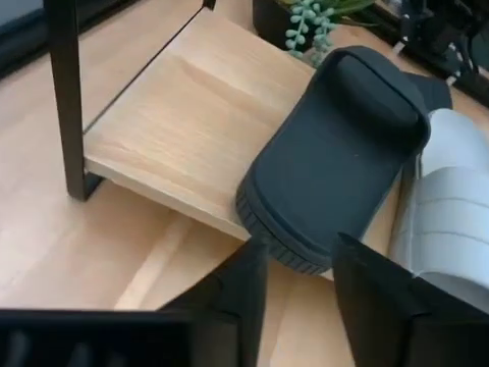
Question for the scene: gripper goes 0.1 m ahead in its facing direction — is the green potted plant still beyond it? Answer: Yes.
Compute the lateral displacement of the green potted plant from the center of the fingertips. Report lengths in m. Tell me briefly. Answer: 0.023 m right, roughly.
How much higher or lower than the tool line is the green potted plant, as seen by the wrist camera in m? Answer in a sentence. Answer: Offset is 0.099 m up.
